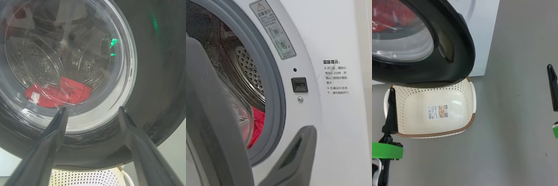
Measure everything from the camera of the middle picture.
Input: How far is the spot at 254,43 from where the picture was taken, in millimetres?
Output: 374mm.
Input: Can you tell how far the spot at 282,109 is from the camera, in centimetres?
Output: 40.1cm.
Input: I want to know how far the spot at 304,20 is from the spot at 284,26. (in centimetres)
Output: 4.3cm.
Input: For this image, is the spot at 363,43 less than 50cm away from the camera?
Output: Yes.
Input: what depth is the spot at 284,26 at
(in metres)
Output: 0.344m.
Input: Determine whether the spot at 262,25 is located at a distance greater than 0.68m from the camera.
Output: No.
